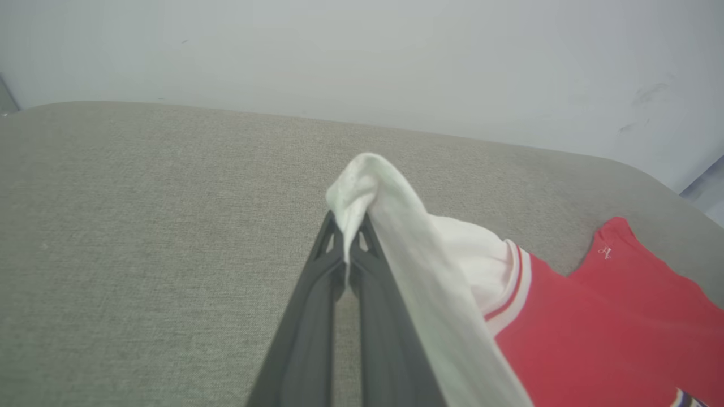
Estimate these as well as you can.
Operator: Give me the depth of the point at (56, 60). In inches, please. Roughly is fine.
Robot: Roughly 18 inches.
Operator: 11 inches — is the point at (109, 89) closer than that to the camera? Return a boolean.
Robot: False
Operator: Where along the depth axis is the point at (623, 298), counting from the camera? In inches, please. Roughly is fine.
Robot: Roughly 9 inches.
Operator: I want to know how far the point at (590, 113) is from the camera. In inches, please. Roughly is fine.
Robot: Roughly 26 inches.
